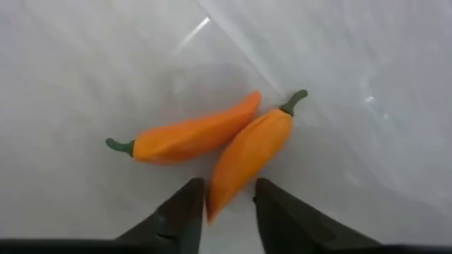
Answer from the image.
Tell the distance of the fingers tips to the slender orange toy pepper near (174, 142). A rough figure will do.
Something like 37 mm.
